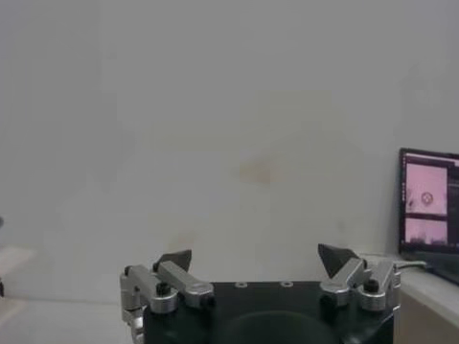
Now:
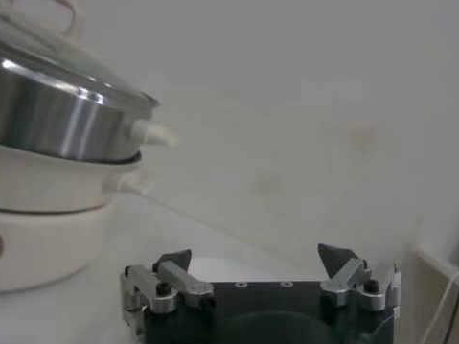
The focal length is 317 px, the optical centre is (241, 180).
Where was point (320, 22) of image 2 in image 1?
[180, 78]
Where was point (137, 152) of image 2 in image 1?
out of view
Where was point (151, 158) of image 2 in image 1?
[60, 260]
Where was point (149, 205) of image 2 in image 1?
[69, 309]
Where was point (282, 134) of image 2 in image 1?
[181, 192]
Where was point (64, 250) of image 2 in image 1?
out of view
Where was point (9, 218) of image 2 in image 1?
out of view
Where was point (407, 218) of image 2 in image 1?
[331, 227]
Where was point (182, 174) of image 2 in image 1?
[96, 265]
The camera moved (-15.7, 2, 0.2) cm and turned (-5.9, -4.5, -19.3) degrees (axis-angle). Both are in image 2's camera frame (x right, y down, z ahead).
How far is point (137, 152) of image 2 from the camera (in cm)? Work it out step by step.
In image 1: out of view, so can't triangulate
Depth ≈ 38.4 cm
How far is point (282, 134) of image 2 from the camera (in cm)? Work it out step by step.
In image 1: (181, 192)
Lens distortion: small
With the camera's turn undone = (181, 192) rotated by (5.9, 4.5, 19.3) degrees = (211, 144)
Parallax in x = 211 - 282 = -71 px
Pixels from centre = 211 - 241 = -30 px
Depth = (focal length * move right - pixels from centre * move ahead) / parallax = (317 * (-15.7) - (-30) * 0.2) / (-71) = (-4976.9 - (-6)) / (-71) = -4970.9 / (-71) = 70.0 cm
